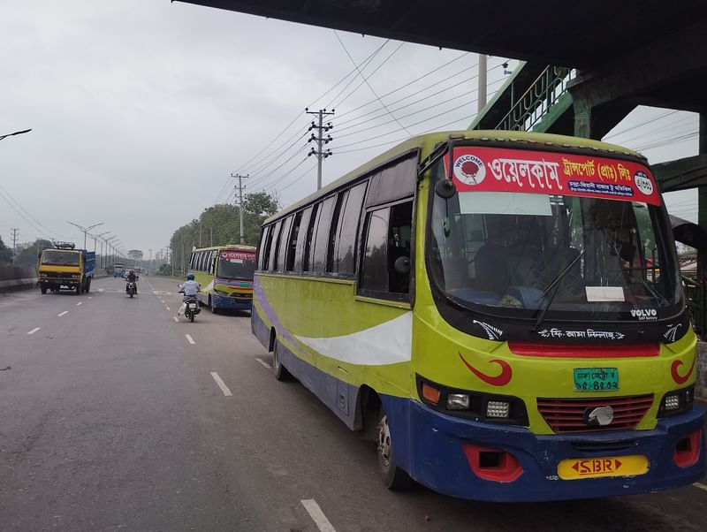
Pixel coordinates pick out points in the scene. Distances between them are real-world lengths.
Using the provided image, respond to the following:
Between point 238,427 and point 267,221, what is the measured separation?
5779 mm

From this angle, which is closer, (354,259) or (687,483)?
(687,483)

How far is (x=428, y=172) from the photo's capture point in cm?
436

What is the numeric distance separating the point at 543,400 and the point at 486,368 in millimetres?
435

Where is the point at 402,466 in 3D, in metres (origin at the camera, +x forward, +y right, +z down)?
(4.34, 0.36, 1.47)

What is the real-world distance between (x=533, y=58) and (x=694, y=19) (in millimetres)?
2817

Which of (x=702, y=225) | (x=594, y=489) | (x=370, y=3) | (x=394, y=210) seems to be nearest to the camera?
(x=594, y=489)

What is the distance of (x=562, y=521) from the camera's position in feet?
14.2

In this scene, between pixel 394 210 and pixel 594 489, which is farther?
pixel 394 210

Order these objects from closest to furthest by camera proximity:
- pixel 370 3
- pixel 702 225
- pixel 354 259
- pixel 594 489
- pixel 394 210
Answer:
pixel 594 489 → pixel 394 210 → pixel 354 259 → pixel 370 3 → pixel 702 225

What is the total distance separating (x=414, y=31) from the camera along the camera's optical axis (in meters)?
10.4

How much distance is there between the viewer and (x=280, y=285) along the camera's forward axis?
9.51m

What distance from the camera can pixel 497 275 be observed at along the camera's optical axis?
4.09 meters

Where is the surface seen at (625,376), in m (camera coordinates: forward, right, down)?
(3.87, 1.77, 0.72)

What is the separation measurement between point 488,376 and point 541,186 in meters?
1.47

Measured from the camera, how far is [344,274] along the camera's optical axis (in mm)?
6066

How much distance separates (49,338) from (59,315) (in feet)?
22.8

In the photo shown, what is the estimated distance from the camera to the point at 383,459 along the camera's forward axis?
495cm

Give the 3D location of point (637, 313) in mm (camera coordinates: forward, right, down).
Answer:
(4113, 1973, 328)

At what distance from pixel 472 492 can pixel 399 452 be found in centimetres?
76

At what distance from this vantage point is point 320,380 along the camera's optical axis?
22.4 feet

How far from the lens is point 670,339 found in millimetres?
4109

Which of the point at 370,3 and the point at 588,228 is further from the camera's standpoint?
the point at 370,3
